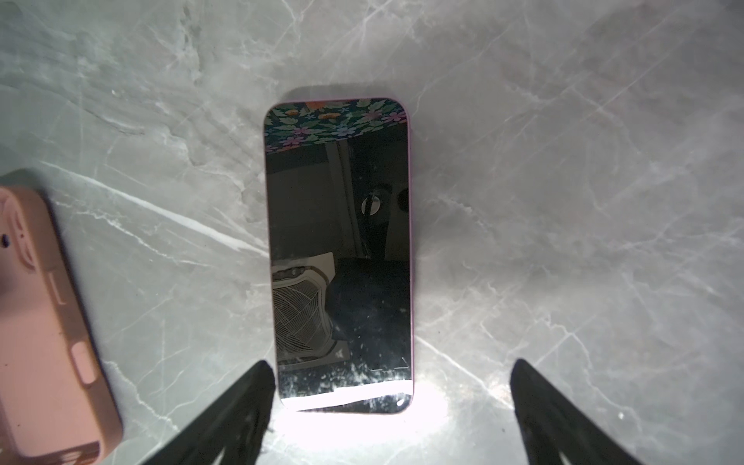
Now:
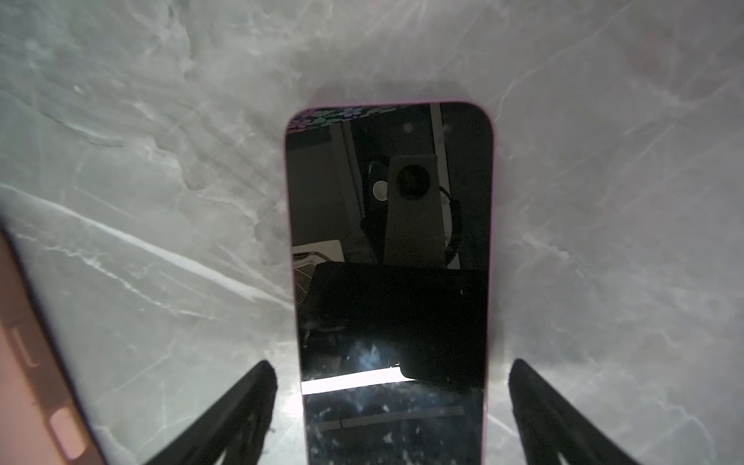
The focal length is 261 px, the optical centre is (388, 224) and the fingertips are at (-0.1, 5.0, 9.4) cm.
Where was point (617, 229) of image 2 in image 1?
[505, 189]
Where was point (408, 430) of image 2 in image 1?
[354, 345]
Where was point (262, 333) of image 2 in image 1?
[245, 276]
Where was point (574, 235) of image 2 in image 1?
[474, 194]
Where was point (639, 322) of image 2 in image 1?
[525, 259]
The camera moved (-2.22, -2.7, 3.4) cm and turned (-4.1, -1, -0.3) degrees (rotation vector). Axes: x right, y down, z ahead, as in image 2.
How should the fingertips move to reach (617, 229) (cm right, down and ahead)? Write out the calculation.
In image 1: (505, 189)
Lens distortion: small
Corrected for the turn = (505, 189) rotated by (4.1, 1, 0.3) degrees = (512, 170)
Parallax in x = 512 - 617 = -105 px
Pixels from centre = 512 - 388 = 124 px
Depth = (focal length * move right - pixels from centre * move ahead) / parallax = (261 * (-2.22) - 124 * 3.4) / (-105) = (-579.42 - 421.6) / (-105) = -1001.02 / (-105) = 9.5 cm
Right of the camera = (x - centre x) * depth / focal length = (617 - 388) * 9.5 / 261 = 8.3 cm
Down from the camera = (y - centre y) * depth / focal length = (229 - 224) * 9.5 / 261 = 0.2 cm
Offset = (right, down, depth) - fingertips = (8.3, 0.2, 9.5) - (-0.1, 5.0, 9.4) = (8.4, -4.8, 0.1) cm
If I closed now, would that point be between the fingertips? no
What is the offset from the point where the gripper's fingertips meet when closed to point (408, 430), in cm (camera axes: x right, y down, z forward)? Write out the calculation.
In image 1: (354, 345)
Lens distortion: small
Corrected for the turn = (354, 345) rotated by (4.1, 1, 0.3) degrees = (359, 323)
Parallax in y = 323 - 430 = -107 px
Pixels from centre = 323 - 224 = 99 px
Depth = (focal length * move down - pixels from centre * move ahead) / parallax = (261 * (-2.7) - 99 * 3.4) / (-107) = (-704.7 - 336.6) / (-107) = -1041.3 / (-107) = 9.7 cm
Right of the camera: about 0.7 cm
Down from the camera: about 7.2 cm
Offset = (right, down, depth) - fingertips = (0.7, 7.2, 9.7) - (-0.1, 5.0, 9.4) = (0.8, 2.2, 0.3) cm
If I closed now, would that point be between the fingertips? no
